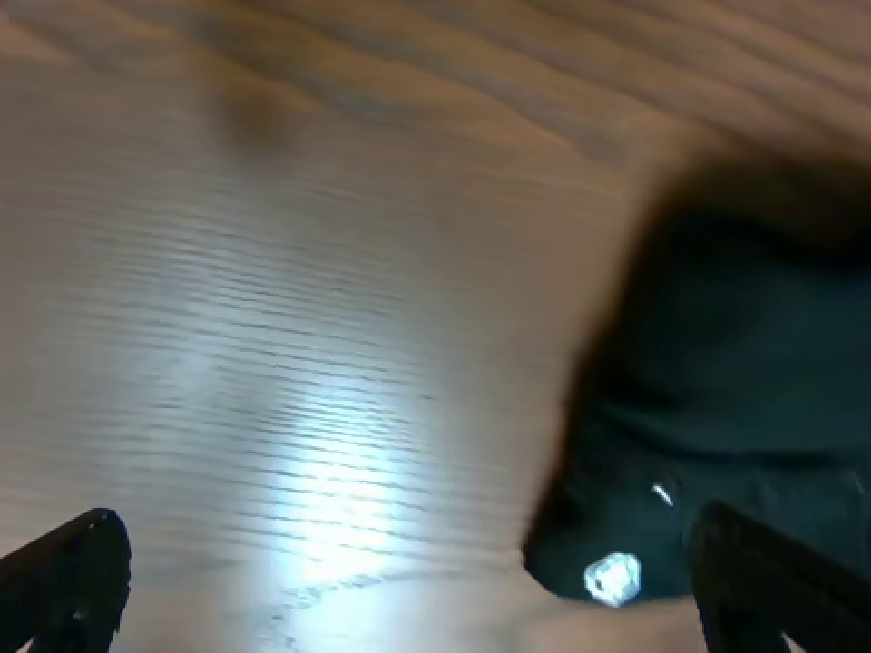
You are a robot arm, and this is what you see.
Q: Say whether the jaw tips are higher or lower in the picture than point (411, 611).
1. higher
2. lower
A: 1
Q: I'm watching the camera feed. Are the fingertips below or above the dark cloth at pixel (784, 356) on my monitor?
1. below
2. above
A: 1
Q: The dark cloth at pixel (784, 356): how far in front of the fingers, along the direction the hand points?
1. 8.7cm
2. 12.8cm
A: 1
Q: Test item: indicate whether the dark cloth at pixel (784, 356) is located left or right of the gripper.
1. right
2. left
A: 1
